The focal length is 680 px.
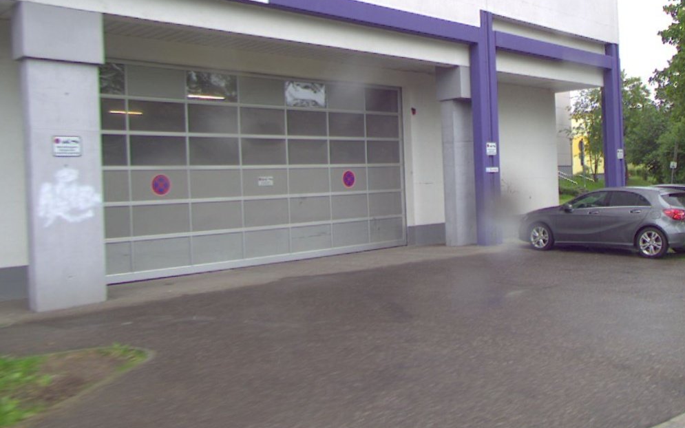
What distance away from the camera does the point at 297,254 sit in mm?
16167

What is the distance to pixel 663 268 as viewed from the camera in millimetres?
11802

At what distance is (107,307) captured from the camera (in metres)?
10.5

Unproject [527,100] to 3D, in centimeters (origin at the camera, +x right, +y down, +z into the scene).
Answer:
(602, -355, 2156)

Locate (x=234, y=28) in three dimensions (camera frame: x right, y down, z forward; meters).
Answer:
(-1.94, -3.26, 12.55)

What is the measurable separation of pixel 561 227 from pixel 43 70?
35.0 feet

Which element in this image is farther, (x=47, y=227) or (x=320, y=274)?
(x=320, y=274)

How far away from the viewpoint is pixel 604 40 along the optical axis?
69.4ft

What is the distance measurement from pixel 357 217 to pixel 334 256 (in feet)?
5.11

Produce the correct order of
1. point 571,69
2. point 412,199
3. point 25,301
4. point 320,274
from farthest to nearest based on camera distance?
point 571,69, point 412,199, point 320,274, point 25,301

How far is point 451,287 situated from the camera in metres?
10.5

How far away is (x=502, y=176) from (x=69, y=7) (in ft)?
44.7

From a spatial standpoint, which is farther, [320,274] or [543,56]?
[543,56]

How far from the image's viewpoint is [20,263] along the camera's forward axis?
12.1 m

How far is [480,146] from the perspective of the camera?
55.0 feet

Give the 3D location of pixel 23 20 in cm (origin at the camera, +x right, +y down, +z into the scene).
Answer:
(-461, -271, 1033)

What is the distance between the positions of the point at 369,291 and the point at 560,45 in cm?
1183

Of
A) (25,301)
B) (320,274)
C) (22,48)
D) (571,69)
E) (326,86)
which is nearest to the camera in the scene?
(22,48)

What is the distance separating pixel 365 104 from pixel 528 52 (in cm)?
497

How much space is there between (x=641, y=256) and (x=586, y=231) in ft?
4.58

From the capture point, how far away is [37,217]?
10.6 meters

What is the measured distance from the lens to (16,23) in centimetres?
1054
